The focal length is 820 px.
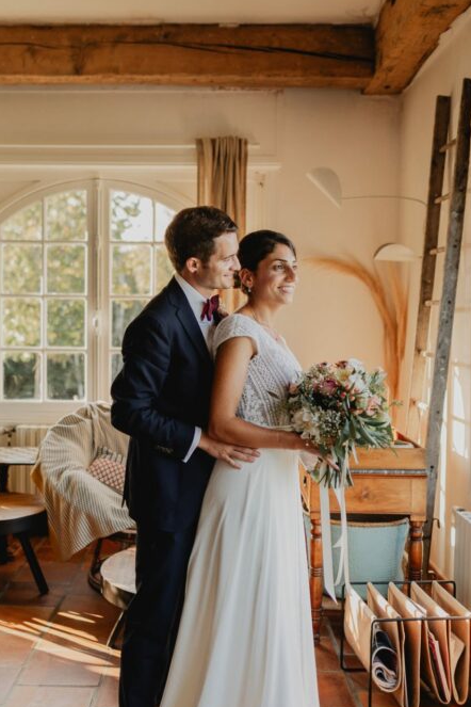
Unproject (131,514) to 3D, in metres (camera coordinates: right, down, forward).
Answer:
(-0.32, 0.50, 2.55)

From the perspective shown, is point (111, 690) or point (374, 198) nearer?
point (111, 690)

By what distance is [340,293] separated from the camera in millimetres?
5500

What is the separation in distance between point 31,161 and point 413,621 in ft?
12.5

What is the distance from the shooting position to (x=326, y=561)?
290 cm

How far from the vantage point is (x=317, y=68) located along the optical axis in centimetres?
495

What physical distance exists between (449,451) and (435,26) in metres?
2.16

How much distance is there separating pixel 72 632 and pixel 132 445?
1745 millimetres

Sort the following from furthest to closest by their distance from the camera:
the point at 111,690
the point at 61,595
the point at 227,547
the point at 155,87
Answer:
the point at 155,87, the point at 61,595, the point at 111,690, the point at 227,547

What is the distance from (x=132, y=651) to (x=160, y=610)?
154mm

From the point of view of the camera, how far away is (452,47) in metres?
4.31

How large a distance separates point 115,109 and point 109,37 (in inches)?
22.2

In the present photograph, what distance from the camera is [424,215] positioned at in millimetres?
4896

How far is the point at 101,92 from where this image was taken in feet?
17.6

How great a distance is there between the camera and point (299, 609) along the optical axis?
101 inches

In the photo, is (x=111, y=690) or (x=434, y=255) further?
(x=434, y=255)

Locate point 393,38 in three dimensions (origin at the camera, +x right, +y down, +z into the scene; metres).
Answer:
(0.85, -1.69, 4.39)

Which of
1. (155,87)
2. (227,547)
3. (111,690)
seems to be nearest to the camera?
(227,547)

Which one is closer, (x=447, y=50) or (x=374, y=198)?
(x=447, y=50)

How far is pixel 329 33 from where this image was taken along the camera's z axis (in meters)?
4.93

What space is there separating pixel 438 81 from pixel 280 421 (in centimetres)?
282

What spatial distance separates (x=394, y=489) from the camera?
3.79 meters

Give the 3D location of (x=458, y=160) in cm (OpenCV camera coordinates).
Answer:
(110, -95, 403)
